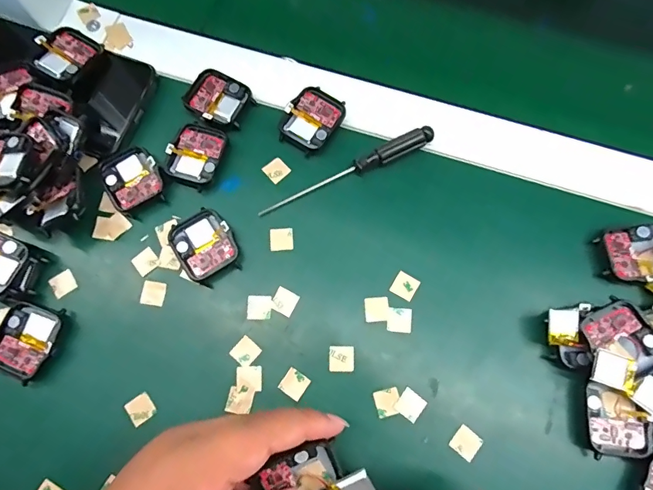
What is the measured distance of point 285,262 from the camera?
289mm

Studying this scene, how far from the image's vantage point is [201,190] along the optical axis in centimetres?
29.5

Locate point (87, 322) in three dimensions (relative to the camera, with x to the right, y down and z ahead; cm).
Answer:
(-15.8, 5.1, 28.3)

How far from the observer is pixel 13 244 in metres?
0.28

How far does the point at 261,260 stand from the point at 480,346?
0.15 metres

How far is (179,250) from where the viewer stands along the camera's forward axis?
28.1cm

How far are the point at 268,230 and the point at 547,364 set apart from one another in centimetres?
20.0

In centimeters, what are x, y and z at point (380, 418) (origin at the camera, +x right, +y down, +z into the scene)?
(3.3, 10.6, 26.1)

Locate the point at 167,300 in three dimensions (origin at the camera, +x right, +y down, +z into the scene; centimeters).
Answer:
(-10.5, 3.6, 28.2)

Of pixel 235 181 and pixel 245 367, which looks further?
pixel 235 181

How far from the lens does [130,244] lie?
0.29 m

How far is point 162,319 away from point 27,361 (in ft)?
0.27

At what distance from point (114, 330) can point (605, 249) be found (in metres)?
0.33

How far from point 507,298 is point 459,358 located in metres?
0.05

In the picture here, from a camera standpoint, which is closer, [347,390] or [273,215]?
[347,390]

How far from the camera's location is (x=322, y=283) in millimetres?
283

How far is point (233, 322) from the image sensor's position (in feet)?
0.91

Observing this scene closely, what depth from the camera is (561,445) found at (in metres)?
0.26

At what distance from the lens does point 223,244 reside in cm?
28.3

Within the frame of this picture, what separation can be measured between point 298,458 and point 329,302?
9.6 centimetres
